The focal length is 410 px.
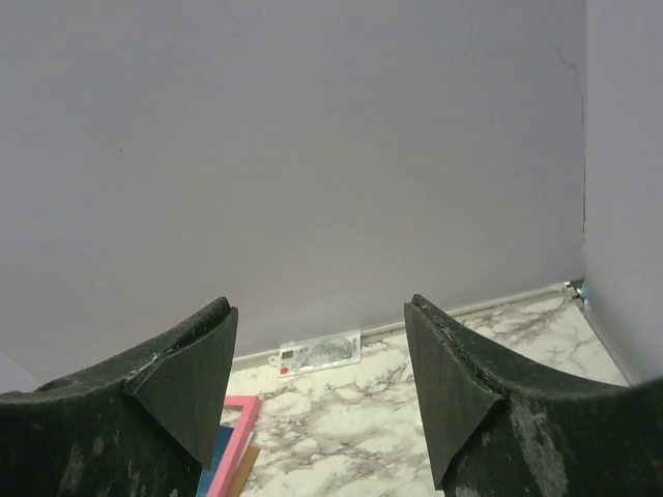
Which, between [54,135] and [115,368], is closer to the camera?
[115,368]

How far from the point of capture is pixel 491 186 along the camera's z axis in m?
0.639

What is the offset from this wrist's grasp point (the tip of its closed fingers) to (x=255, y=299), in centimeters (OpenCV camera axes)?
(-14.8, 7.4, 63.9)

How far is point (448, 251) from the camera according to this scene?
71.5cm

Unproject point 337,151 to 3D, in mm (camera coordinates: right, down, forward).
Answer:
(4, -149, 606)

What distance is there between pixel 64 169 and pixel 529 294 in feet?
2.700

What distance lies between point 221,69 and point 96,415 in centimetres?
55.6

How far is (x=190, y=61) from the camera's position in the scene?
0.531 metres

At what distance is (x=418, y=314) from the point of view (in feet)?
0.405

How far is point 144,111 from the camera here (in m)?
0.571

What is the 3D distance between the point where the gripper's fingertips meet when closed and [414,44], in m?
0.478

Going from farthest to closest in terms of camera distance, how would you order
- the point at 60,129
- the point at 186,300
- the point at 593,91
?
1. the point at 186,300
2. the point at 60,129
3. the point at 593,91

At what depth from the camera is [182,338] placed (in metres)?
0.099

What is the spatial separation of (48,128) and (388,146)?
50.0 centimetres

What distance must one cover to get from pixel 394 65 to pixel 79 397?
556mm

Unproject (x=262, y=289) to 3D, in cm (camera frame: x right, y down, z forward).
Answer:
(-13.7, 7.2, 77.2)

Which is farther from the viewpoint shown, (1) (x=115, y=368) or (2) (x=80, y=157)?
(2) (x=80, y=157)

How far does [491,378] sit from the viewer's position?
0.239ft

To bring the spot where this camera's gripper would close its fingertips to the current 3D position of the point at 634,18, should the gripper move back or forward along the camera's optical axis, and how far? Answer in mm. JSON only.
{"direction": "forward", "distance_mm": 264}

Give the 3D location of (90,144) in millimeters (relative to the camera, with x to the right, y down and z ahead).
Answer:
(-364, -160, 600)

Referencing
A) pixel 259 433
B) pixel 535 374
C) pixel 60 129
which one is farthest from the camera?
pixel 259 433

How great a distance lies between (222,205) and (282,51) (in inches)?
10.15

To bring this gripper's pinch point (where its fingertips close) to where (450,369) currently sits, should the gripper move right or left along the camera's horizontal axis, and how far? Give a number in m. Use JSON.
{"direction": "right", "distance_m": 0.031}

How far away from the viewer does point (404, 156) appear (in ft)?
1.999

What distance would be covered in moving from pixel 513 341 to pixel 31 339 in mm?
975

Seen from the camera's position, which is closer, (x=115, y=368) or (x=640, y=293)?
(x=115, y=368)

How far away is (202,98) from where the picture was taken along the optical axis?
561 millimetres
